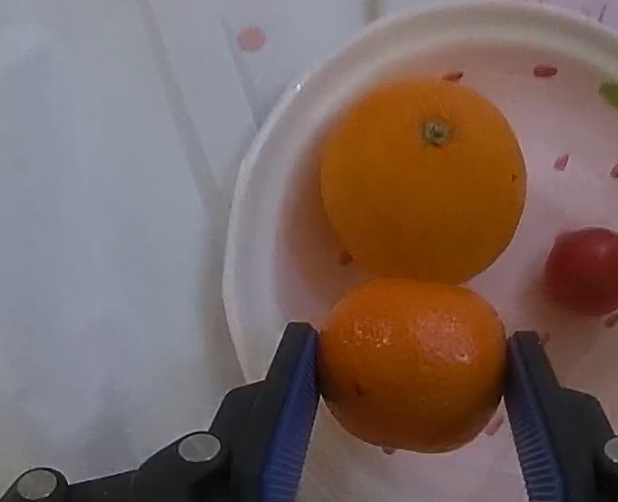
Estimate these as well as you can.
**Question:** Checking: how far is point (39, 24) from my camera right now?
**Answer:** 0.185 m

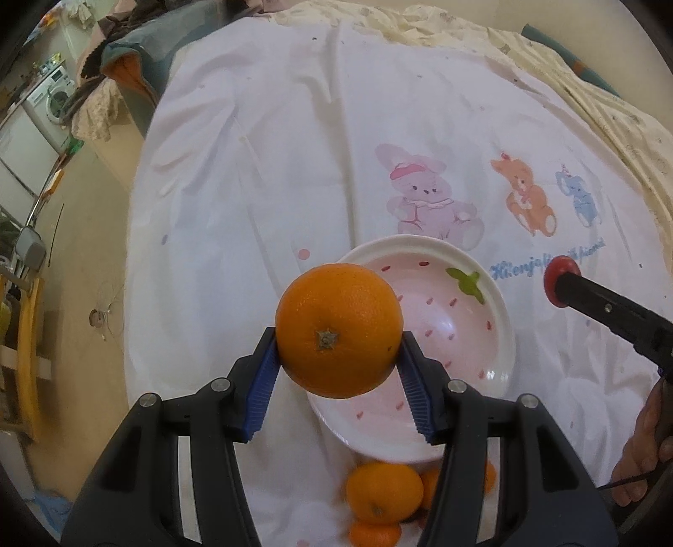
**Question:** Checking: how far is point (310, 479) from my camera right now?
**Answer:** 0.160 m

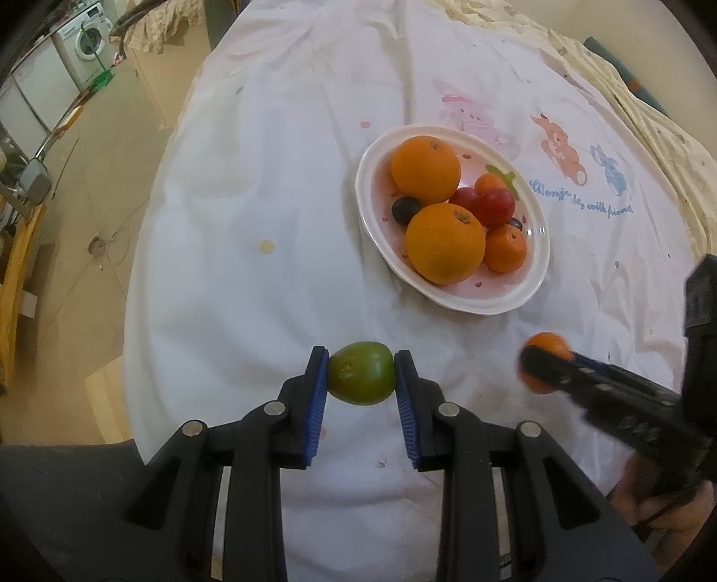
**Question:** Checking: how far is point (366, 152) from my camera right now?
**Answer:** 0.218 m

